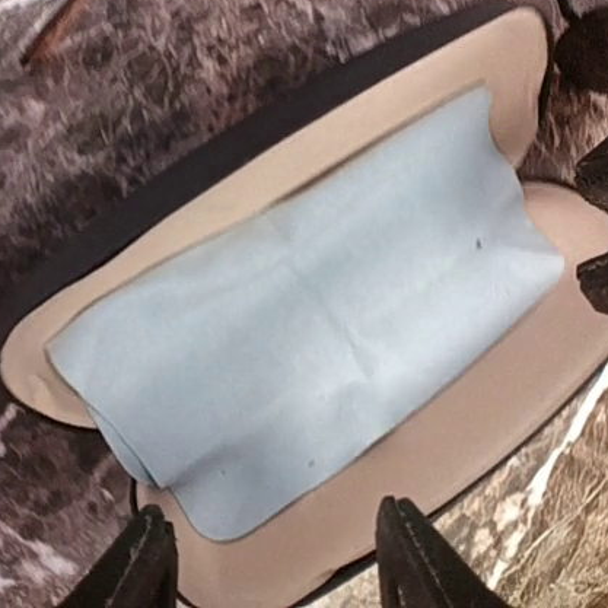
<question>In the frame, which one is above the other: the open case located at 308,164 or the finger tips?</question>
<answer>the open case located at 308,164</answer>
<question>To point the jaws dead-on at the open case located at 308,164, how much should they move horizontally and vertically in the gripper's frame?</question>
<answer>0.7cm to the right, then 6.1cm up</answer>
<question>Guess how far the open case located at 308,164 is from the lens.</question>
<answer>11.4cm</answer>
